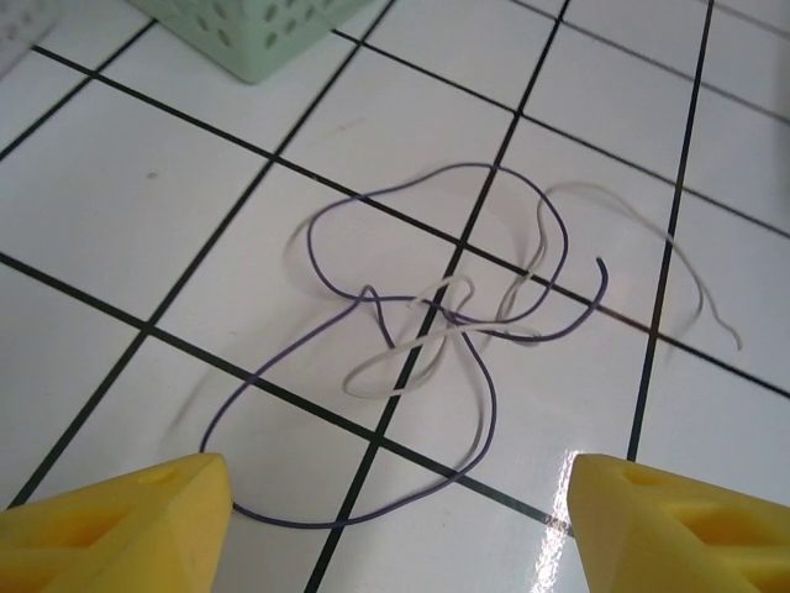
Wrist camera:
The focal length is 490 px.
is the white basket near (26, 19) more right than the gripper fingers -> No.
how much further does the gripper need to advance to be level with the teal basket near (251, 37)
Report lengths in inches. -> 7.3
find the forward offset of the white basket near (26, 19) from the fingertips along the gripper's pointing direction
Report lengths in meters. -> 0.189
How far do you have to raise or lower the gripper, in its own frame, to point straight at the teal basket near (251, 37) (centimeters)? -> 8.1 up
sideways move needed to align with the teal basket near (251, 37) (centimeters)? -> 6.8 left
